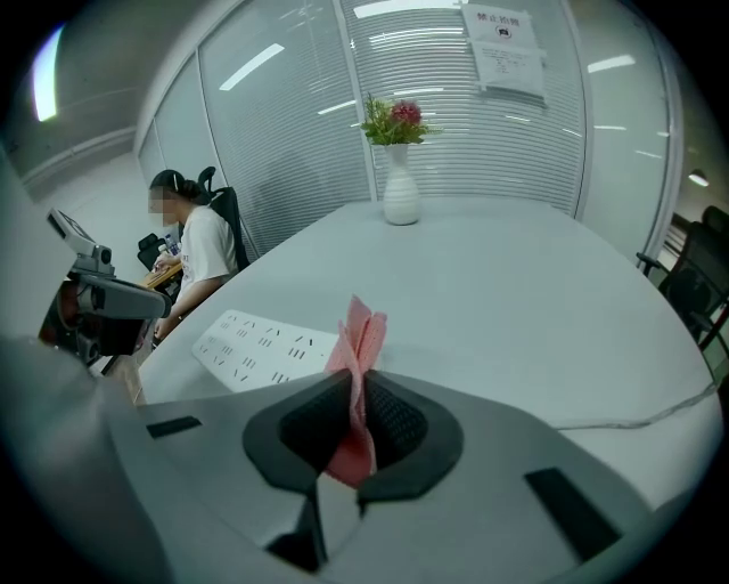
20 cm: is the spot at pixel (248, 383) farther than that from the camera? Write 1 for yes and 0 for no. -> 0
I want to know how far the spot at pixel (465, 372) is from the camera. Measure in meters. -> 0.125 m.
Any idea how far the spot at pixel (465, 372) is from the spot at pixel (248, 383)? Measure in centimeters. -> 18.7 cm.
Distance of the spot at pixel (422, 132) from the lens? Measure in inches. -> 12.2 in.
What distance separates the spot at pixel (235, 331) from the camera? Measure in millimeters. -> 176 mm.
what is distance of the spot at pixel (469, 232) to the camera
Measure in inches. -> 13.6 in.
